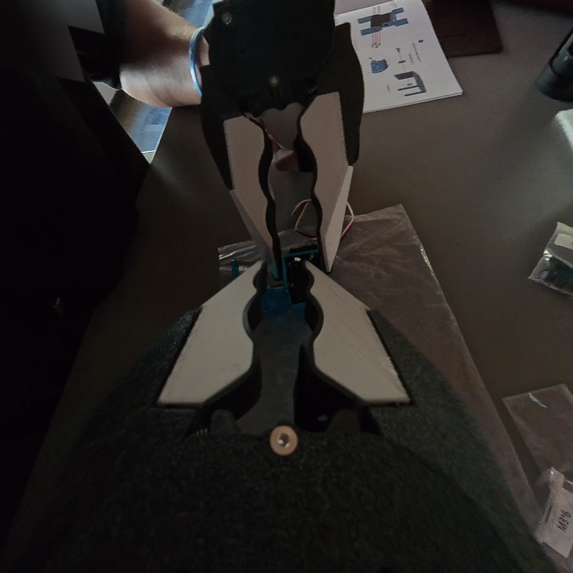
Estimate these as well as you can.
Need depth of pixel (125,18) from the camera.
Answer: 25.1 cm.
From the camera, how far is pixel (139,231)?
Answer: 25.6 cm.
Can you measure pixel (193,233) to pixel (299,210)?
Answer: 10.9 cm.
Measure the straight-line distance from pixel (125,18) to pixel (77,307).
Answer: 30.1 cm.
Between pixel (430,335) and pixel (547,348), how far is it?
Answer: 7.3 cm.
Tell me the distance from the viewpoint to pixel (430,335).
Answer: 17.7 cm.
